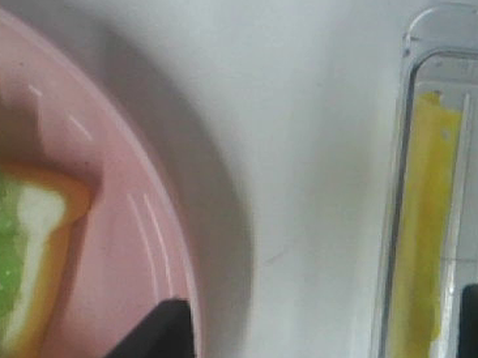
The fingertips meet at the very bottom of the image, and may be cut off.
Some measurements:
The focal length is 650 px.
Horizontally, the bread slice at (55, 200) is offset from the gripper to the left.
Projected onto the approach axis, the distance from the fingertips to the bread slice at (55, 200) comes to 3.0 inches.
